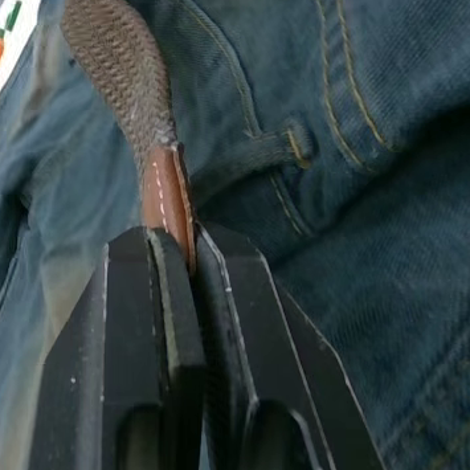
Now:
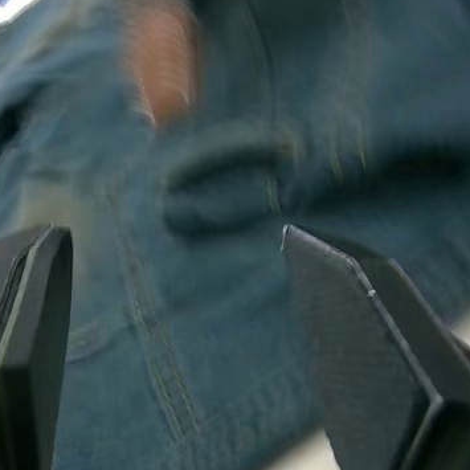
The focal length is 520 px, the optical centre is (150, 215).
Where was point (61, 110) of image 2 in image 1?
[58, 178]
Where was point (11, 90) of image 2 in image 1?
[7, 174]
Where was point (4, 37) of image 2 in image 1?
out of view
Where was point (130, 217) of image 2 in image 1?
hidden
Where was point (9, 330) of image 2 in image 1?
on the gripper
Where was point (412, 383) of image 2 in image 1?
on the gripper
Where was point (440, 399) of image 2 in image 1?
on the gripper
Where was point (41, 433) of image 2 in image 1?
on the gripper
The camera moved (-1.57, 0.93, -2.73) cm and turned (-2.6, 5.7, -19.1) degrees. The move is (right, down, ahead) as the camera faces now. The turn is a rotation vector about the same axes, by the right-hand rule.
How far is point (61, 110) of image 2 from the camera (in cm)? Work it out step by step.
In image 1: (58, 178)
Lens distortion: small
Corrected for the turn = (58, 178) rotated by (2.6, -5.7, 19.1) degrees = (26, 116)
Disparity in x = 26 - 61 = -35 px
Pixels from centre = 26 - 150 = -124 px
Depth = (focal length * move right - pixels from centre * move ahead) / disparity = (520 * (-1.57) - (-124) * (-2.73)) / (-35) = (-816.4 - 338.52) / (-35) = -1154.92 / (-35) = 33.0 cm
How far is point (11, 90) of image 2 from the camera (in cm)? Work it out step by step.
In image 1: (7, 174)
Lens distortion: small
Corrected for the turn = (7, 174) rotated by (2.6, -5.7, 19.1) degrees = (-24, 94)
Disparity in x = -24 - 11 = -35 px
Pixels from centre = -24 - 150 = -174 px
Depth = (focal length * move right - pixels from centre * move ahead) / disparity = (520 * (-1.57) - (-174) * (-2.73)) / (-35) = (-816.4 - 475.02) / (-35) = -1291.42 / (-35) = 36.9 cm
